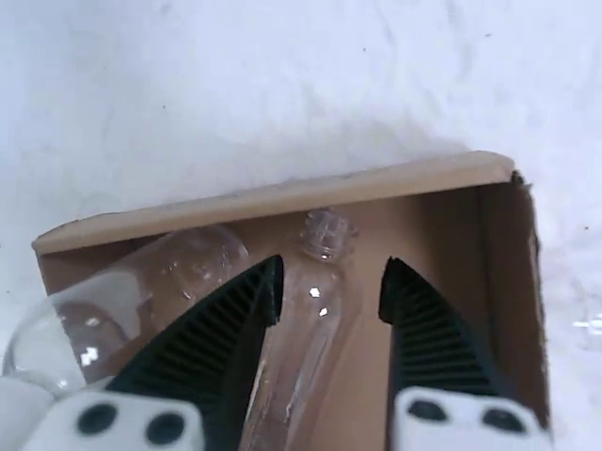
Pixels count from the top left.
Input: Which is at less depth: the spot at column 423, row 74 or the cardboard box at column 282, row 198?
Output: That would be the cardboard box at column 282, row 198.
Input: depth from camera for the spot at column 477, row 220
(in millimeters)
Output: Roughly 163 mm.
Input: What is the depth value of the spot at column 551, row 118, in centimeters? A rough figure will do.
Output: Roughly 15 cm.
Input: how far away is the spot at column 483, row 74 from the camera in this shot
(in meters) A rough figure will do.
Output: About 0.15 m.
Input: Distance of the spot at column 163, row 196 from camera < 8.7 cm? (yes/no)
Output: No.
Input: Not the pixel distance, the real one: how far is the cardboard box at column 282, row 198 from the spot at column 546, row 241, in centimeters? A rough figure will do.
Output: The distance is about 11 cm.
